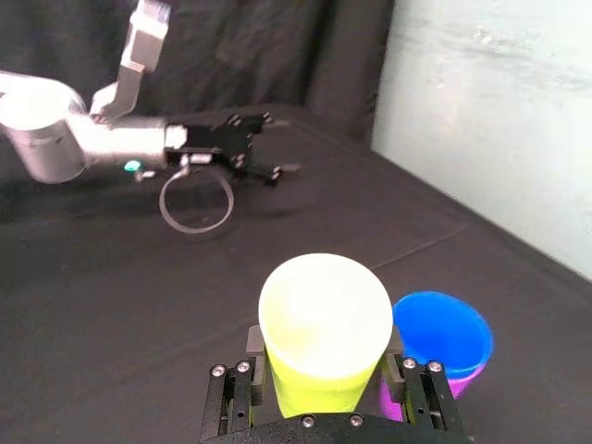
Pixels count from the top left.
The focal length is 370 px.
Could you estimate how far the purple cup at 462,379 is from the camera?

The purple cup at 462,379 sits about 218 millimeters away.

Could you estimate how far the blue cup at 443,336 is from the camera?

The blue cup at 443,336 sits about 274 millimeters away.

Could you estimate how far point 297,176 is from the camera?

Point 297,176 sits about 591 millimeters away.

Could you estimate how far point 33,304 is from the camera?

Point 33,304 sits about 352 millimeters away.

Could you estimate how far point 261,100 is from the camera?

Point 261,100 sits about 884 millimeters away.

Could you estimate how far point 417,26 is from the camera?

Point 417,26 sits about 855 millimeters away.

